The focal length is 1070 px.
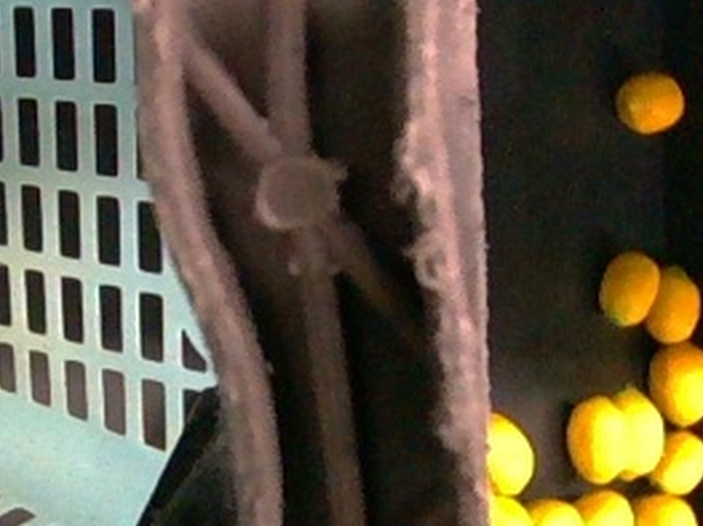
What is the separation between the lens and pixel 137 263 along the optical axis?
26.8 cm

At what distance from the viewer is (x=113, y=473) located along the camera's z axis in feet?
0.946

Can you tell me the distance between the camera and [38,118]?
0.902ft

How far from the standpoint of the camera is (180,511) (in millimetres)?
81

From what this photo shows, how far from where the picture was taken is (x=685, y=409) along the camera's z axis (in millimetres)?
1157

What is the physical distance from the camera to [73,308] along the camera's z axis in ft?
0.933

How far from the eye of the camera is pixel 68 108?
26.8 cm
